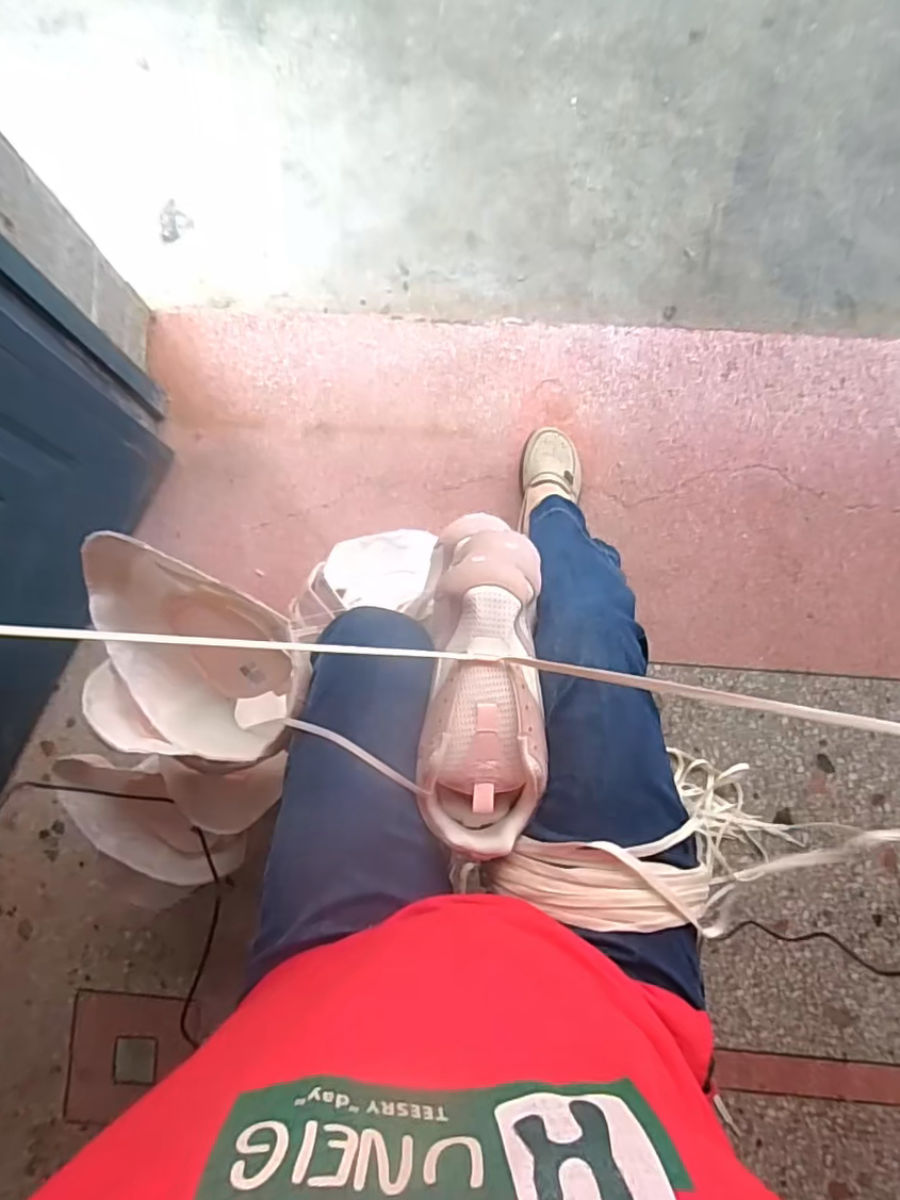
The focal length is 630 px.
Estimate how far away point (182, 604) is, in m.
0.474
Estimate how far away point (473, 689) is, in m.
0.471
